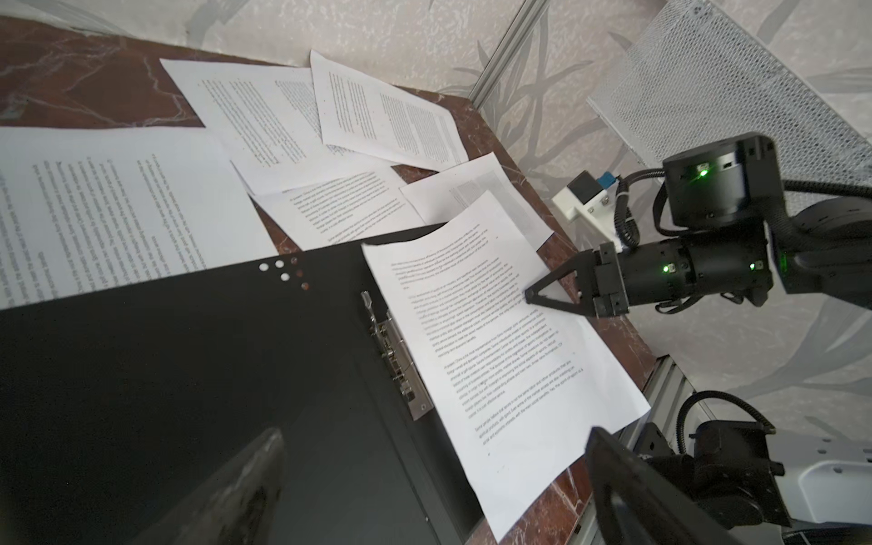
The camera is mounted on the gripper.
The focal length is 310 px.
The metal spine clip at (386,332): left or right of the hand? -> left
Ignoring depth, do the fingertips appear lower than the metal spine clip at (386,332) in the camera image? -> yes
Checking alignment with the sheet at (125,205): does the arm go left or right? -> left
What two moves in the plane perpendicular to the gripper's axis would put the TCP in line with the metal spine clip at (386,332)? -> left: 4.9 cm, down: 11.5 cm
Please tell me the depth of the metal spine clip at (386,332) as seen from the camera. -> about 33.1 cm
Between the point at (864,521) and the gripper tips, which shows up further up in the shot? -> the gripper tips
